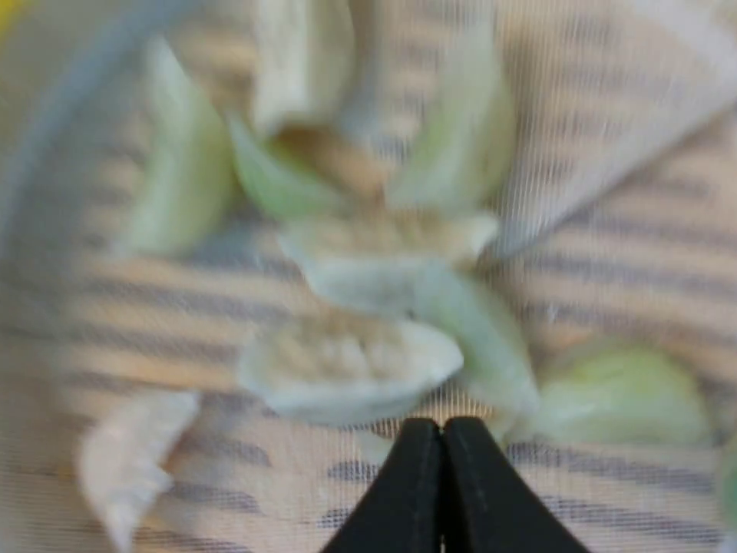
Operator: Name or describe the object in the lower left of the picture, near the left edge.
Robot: a pale, whitish piece with ragged edges
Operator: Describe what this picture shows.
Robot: A blurry close-up of pale green and whitish wedge-shaped pieces scattered on a tan surface with rows of dark markings, with dark gripper tips at the bottom.
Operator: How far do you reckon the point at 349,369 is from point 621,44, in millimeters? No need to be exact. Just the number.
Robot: 125
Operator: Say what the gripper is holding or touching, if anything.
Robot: The gripper doesn't appear to be holding anything.
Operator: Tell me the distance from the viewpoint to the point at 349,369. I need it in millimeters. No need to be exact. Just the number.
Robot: 193
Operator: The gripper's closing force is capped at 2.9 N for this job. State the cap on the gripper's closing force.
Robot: 2.9 N
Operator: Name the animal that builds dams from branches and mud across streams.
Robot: the beaver
